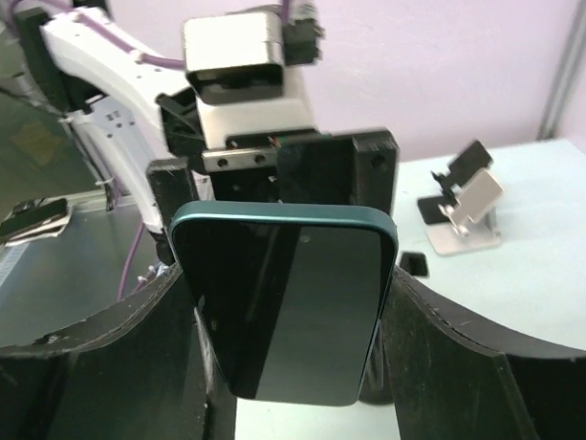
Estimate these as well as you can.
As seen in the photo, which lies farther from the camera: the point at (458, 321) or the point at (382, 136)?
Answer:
The point at (382, 136).
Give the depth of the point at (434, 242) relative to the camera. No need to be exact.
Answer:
65 cm.
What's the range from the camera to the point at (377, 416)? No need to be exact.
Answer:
46 cm.
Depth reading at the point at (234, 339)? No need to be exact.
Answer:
14 cm.
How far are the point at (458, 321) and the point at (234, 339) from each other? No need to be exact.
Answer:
8 cm.
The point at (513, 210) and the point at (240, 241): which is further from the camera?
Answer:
The point at (513, 210).
